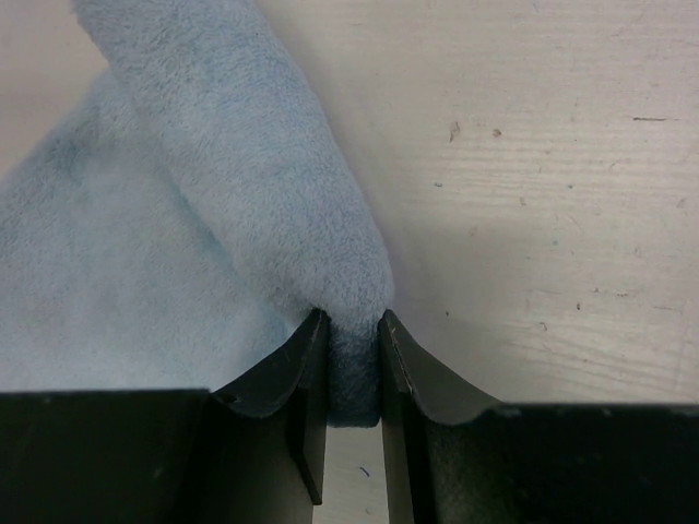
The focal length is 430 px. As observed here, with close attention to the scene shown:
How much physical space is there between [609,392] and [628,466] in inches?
5.60

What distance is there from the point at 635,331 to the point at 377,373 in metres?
0.11

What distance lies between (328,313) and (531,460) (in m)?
0.11

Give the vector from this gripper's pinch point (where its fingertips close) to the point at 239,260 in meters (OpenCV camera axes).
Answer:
(-0.041, -0.021, 0.005)

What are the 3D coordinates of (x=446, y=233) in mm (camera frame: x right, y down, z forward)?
(33, -13, 161)

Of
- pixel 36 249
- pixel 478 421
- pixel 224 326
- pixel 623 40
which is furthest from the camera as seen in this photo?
pixel 36 249

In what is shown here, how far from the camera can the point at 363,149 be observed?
16.6 cm

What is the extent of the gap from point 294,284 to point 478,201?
0.07 meters

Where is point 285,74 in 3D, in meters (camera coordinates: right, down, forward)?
(-0.025, -0.068, 0.149)

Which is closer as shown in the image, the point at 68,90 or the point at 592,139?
the point at 592,139

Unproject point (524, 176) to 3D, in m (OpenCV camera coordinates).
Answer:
(0.059, -0.033, 0.152)

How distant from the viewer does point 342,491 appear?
0.591 feet

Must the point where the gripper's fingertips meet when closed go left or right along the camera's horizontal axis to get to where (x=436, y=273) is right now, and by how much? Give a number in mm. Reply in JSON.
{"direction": "right", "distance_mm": 31}

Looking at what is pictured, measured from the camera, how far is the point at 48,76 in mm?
204

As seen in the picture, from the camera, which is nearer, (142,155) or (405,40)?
(405,40)

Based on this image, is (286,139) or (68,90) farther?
(68,90)

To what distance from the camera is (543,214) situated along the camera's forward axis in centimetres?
15.1

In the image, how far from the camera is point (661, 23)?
0.448 ft

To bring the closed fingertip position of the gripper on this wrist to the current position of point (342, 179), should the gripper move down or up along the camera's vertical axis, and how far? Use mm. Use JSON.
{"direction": "up", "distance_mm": 49}

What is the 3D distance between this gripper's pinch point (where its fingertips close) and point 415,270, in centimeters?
3.3

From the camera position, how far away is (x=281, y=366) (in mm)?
93

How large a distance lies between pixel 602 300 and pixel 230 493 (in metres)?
0.15

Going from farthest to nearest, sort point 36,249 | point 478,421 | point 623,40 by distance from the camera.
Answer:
point 36,249 > point 623,40 > point 478,421

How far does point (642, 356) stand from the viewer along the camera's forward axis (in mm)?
147

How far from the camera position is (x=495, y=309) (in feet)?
0.52

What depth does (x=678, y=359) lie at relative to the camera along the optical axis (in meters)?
0.14

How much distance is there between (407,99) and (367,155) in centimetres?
2.5
